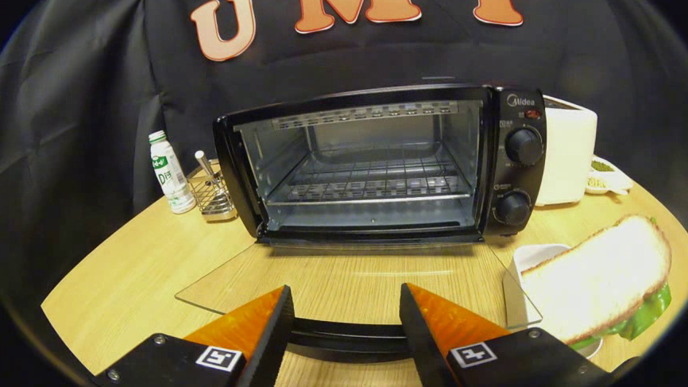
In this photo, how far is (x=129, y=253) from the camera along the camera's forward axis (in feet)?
1.083

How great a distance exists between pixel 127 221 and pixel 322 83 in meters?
0.925

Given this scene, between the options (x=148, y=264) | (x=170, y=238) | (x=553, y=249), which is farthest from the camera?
(x=170, y=238)

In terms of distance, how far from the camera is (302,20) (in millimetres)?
537

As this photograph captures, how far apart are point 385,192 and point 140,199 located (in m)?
0.957

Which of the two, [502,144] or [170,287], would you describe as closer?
[502,144]

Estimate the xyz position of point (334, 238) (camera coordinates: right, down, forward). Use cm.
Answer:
(-1.0, 5.3, 26.7)

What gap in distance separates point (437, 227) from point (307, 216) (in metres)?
0.149

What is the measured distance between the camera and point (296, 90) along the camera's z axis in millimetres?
652

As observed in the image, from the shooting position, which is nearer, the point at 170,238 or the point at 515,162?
the point at 515,162

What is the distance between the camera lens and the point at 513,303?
0.157 metres

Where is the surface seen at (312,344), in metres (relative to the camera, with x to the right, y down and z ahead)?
(-0.019, 0.106, 0.133)

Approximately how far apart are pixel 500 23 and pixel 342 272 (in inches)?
28.87

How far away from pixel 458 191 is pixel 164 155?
0.473 meters

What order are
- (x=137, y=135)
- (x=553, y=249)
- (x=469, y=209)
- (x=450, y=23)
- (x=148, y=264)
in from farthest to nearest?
(x=137, y=135) → (x=450, y=23) → (x=148, y=264) → (x=469, y=209) → (x=553, y=249)

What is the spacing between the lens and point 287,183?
0.336 meters

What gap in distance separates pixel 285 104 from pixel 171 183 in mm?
344

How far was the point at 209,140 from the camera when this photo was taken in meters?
0.805

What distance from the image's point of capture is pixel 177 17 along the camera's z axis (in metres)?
0.562

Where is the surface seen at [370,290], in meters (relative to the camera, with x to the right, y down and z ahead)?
(0.025, 0.105, 0.229)

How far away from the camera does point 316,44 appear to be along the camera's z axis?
57.1 centimetres

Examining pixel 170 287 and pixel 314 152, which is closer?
pixel 170 287

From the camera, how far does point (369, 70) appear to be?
581 millimetres
